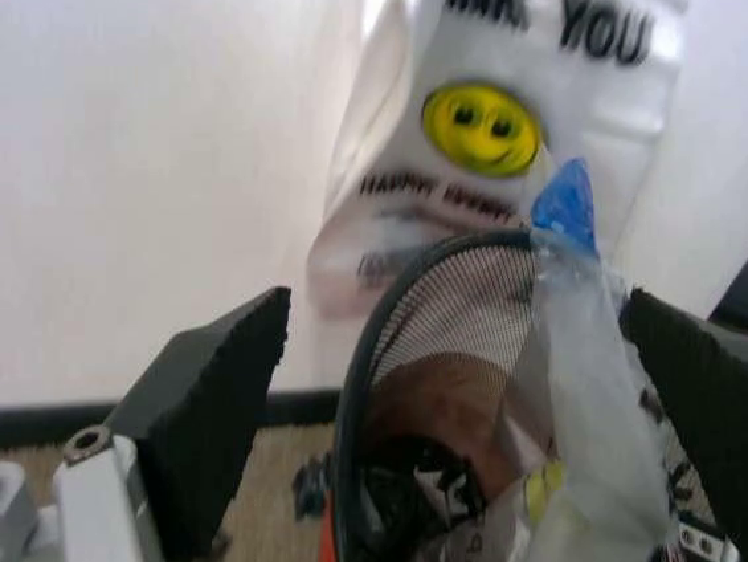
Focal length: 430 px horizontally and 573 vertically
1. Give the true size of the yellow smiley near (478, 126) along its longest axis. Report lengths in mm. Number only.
107
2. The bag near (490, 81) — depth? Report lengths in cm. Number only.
38.2
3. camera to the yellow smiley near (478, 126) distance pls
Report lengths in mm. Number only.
400
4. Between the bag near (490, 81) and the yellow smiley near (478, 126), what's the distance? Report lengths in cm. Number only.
3.1
